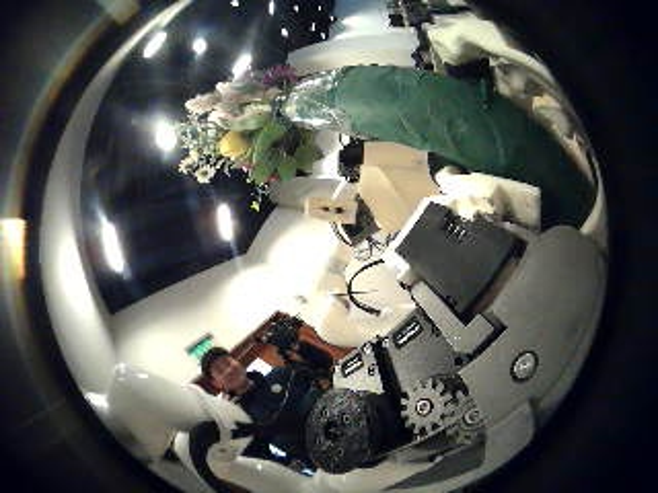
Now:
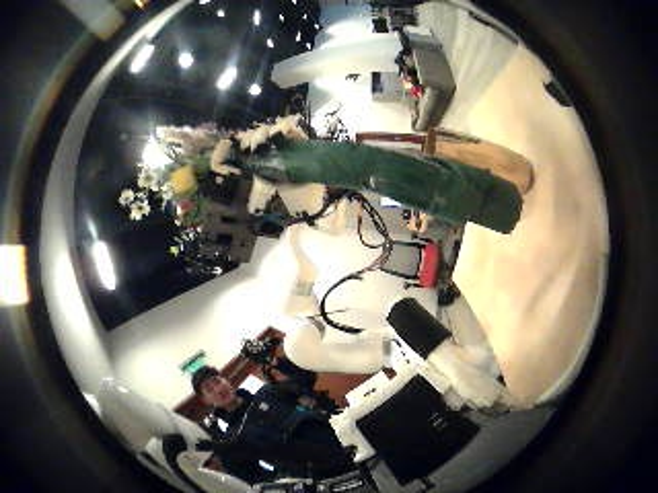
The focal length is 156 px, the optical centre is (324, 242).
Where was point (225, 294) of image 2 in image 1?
[232, 279]
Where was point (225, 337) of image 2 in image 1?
[231, 321]
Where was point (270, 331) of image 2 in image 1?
[279, 314]
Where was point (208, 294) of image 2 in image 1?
[215, 279]
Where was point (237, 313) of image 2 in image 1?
[245, 297]
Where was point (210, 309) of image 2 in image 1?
[218, 292]
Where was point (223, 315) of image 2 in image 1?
[230, 298]
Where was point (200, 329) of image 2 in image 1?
[207, 312]
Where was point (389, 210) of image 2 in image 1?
hidden
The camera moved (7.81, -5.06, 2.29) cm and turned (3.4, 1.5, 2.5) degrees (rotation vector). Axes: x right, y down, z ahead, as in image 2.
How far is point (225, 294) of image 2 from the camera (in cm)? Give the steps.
Same point in image 1: (232, 279)
Lens distortion: too large to triangulate
Depth ≈ 225.7 cm
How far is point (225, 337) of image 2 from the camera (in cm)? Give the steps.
Same point in image 1: (231, 321)
Lens distortion: too large to triangulate
Depth ≈ 147.9 cm
